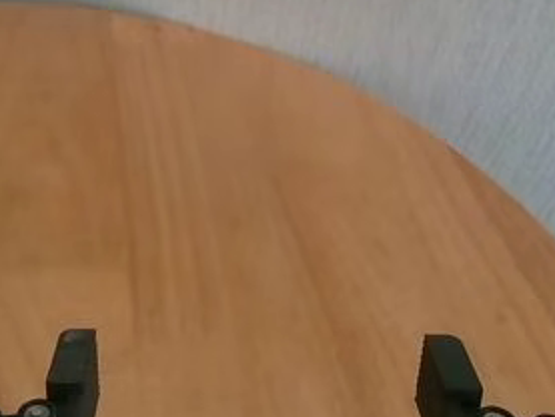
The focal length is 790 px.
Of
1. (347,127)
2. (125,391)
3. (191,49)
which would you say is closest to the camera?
(125,391)

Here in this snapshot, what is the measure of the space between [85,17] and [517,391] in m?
0.355

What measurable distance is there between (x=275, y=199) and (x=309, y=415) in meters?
0.128

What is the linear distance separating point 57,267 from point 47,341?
0.139 feet

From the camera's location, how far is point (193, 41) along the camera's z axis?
521mm

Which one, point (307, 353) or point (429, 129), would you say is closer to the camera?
point (307, 353)

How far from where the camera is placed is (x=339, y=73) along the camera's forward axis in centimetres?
52.7

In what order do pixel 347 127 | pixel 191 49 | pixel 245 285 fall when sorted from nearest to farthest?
pixel 245 285 → pixel 347 127 → pixel 191 49

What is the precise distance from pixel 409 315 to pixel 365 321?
0.022 metres

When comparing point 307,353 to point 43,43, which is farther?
point 43,43

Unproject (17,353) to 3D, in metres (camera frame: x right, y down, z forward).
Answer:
(-0.106, 0.059, 0.317)

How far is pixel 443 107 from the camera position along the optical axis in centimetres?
52.2

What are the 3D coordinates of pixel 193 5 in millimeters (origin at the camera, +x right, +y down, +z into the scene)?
(-57, -138, 526)

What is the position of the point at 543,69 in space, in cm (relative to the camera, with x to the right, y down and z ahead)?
(16.0, -8.5, 48.7)

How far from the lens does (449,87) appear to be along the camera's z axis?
20.14 inches

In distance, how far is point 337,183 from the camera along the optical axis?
0.436m

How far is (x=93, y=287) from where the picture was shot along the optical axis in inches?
13.80

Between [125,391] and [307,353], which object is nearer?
[125,391]

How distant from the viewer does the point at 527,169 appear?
1.746 ft

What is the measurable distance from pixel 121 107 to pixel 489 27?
226mm

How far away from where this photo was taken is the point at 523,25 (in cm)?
47.4

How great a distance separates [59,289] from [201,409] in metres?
0.084

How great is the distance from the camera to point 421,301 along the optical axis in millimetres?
381
